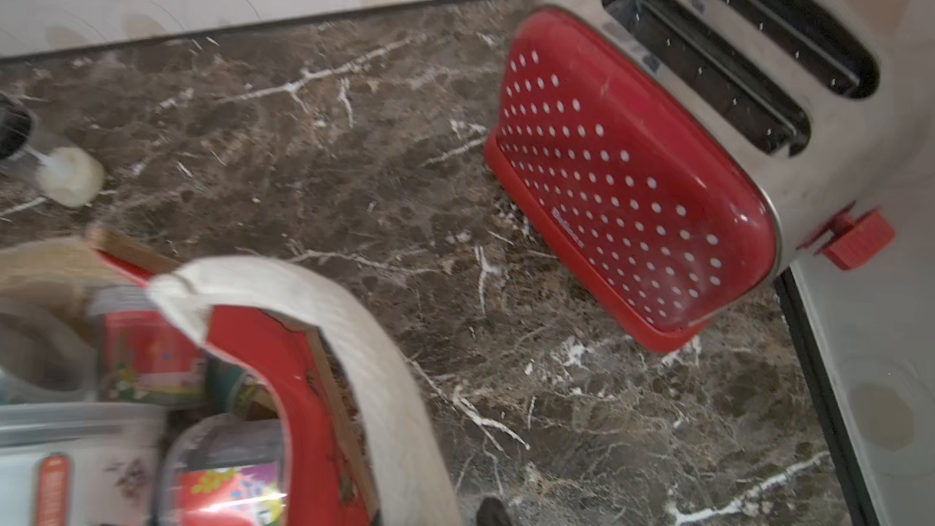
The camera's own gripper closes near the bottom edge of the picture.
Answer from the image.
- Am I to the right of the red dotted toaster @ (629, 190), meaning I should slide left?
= nope
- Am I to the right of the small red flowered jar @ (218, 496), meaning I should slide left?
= yep
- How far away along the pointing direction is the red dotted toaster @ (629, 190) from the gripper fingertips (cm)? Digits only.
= 21.3
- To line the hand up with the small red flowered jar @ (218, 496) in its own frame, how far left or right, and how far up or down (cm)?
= 10.9 to the left and 8.0 down
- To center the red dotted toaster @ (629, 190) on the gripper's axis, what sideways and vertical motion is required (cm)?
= 12.9 to the right and 2.7 up
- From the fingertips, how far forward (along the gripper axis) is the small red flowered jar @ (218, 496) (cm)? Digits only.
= 6.8
